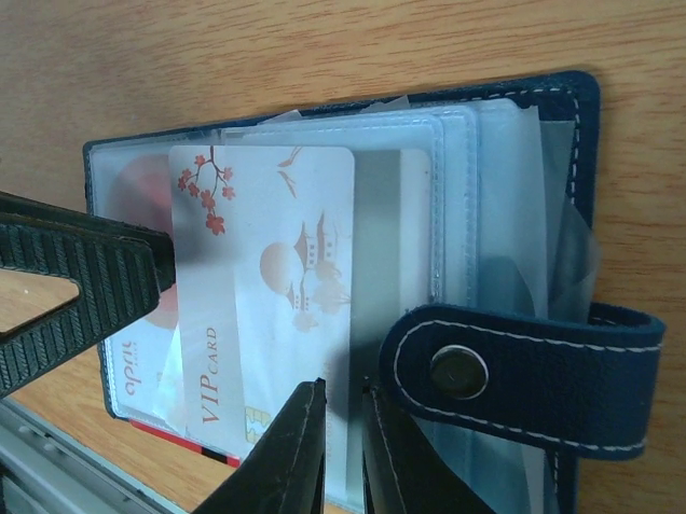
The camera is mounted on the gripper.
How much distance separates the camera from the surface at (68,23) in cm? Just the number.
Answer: 15.0
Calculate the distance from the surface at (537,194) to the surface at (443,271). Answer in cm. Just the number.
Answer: 2.1
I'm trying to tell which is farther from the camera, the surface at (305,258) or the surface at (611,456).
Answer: surface at (305,258)
